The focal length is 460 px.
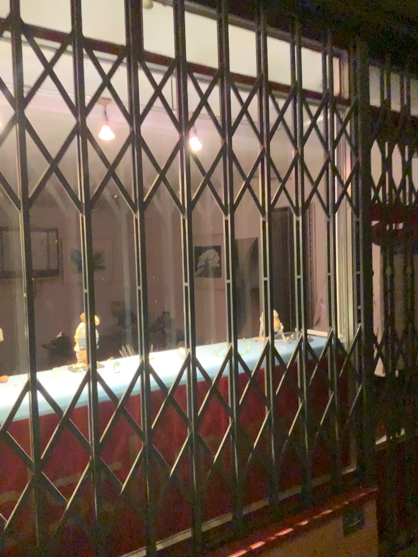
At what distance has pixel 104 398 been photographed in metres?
1.28

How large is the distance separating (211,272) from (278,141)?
1.86m

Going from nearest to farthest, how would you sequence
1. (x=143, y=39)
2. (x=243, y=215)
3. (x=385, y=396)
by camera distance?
(x=143, y=39)
(x=385, y=396)
(x=243, y=215)

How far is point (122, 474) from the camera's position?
4.34ft

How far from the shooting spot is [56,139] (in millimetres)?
1927

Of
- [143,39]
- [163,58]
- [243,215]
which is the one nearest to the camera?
[163,58]

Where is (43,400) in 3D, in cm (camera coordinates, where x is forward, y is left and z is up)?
(122, 43, -34)

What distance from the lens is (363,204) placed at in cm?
187

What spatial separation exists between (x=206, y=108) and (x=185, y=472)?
114 cm

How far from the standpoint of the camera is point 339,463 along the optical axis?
1.83 m

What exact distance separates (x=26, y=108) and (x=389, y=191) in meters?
1.49

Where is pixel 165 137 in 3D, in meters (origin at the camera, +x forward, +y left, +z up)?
(2.35, 0.22, 0.68)

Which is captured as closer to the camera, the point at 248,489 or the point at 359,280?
the point at 248,489

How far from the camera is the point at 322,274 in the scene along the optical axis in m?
2.97

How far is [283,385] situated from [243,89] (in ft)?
3.64

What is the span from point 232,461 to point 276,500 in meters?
0.26

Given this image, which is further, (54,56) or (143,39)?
(143,39)

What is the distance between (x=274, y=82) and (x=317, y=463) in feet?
4.82

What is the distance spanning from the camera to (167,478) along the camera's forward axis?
1393mm

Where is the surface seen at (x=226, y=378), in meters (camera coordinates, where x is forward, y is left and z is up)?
(1.51, -0.06, -0.35)

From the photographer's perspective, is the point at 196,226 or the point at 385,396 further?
the point at 196,226

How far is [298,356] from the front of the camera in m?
1.71

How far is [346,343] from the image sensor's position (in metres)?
1.83
